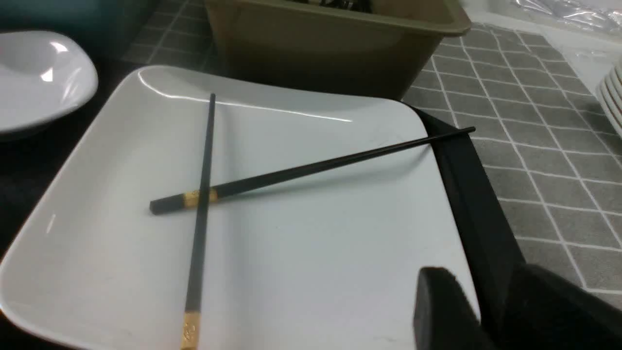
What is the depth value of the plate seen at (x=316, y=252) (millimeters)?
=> 258 millimeters or so.
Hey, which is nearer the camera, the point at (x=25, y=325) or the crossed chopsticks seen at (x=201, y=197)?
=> Should be the point at (x=25, y=325).
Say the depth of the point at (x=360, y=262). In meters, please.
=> About 0.258 meters.
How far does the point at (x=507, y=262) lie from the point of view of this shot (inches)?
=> The depth is 9.8 inches.
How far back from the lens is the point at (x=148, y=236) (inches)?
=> Somewhere near 9.9 inches.
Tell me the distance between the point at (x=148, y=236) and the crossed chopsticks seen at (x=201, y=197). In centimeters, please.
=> About 4.0 centimeters, straight-line.
